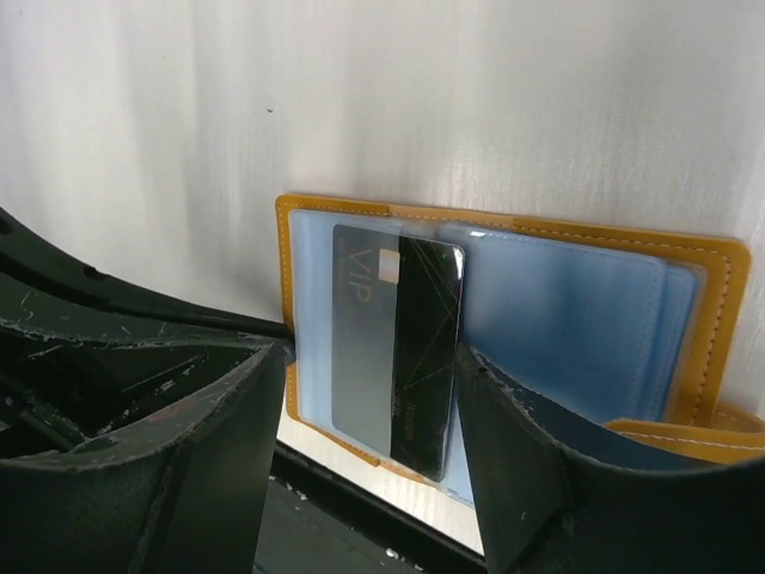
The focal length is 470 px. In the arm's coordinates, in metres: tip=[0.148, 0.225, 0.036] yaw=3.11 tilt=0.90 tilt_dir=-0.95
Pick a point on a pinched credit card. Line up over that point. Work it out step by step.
Pinched credit card: pixel (397, 286)
Going straight down, the gripper lands at: (401, 341)
Offset right in the image ~ -0.002 m
Offset up in the image ~ 0.019 m
Image right, in the arm's axes = (cos(yaw), sin(yaw)) = (cos(3.11), sin(3.11)) = (-1.000, 0.032)
Image up, in the arm's axes = (-sin(yaw), cos(yaw)) = (-0.032, -1.000)
Move = offset right * image right + offset up * image up = -0.002 * (-1.000, 0.032) + 0.019 * (-0.032, -1.000) = (0.001, -0.019) m
New position = tip + move = (0.148, 0.225) + (0.001, -0.019) = (0.149, 0.206) m
Length of the move = sqrt(0.001**2 + (-0.019)**2) = 0.019 m
Lined up before the move (within 0.02 m)? 0.019 < 0.02, so yes
